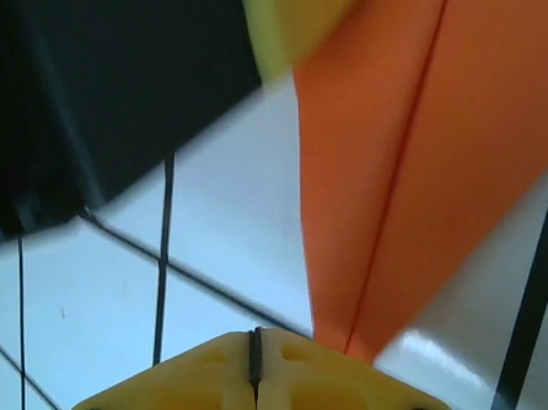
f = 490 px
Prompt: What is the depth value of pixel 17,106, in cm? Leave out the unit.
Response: 7.1

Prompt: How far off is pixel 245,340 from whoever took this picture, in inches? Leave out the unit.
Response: 3.4

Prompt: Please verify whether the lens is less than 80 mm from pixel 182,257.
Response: no

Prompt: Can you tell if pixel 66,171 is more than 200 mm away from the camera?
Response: no

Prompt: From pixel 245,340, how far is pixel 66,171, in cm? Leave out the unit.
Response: 4.2

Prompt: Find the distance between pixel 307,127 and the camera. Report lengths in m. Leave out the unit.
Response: 0.112

